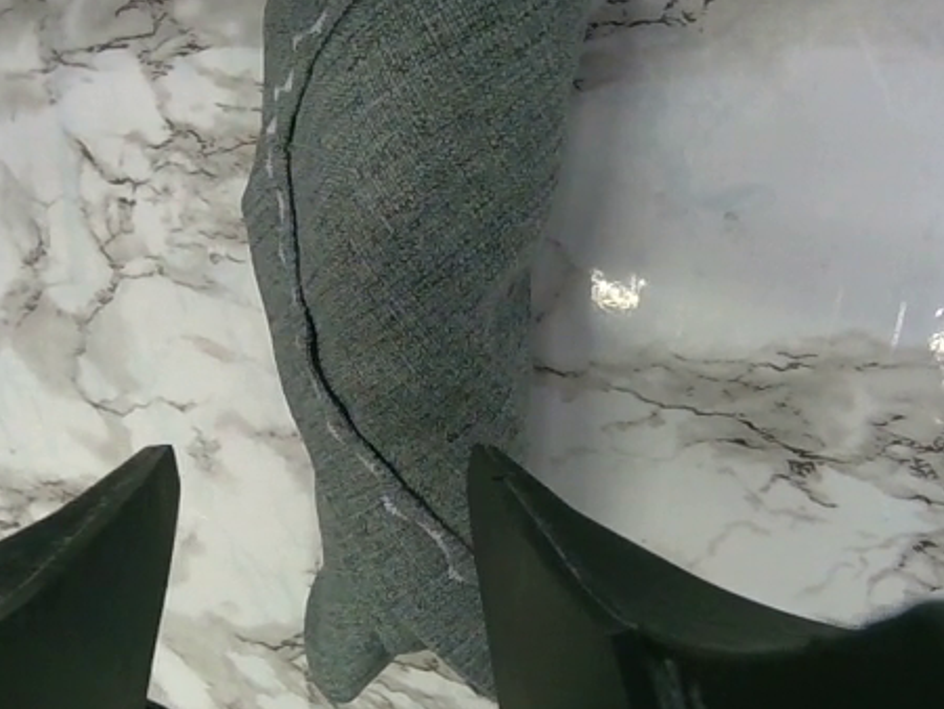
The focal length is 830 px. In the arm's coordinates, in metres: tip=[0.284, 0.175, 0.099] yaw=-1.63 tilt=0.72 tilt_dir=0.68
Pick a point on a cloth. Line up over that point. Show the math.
Cloth: pixel (424, 17)
Where the gripper would land: (402, 401)
Error right in the image ~ 0.004 m
Error up in the image ~ 0.075 m
Image right, in the arm's axes = (cos(yaw), sin(yaw)) = (cos(-1.63), sin(-1.63)) = (-0.059, -0.998)
Image up, in the arm's axes = (-sin(yaw), cos(yaw)) = (0.998, -0.059)
Move = error right * image right + error up * image up = 0.004 * (-0.059, -0.998) + 0.075 * (0.998, -0.059) = (0.075, -0.008) m
Target = tip + move = (0.284, 0.175) + (0.075, -0.008) = (0.359, 0.167) m
Length of the move = sqrt(0.075**2 + (-0.008)**2) = 0.075 m
Lined up before the move (within 0.02 m)? 0.075 >= 0.02, so no
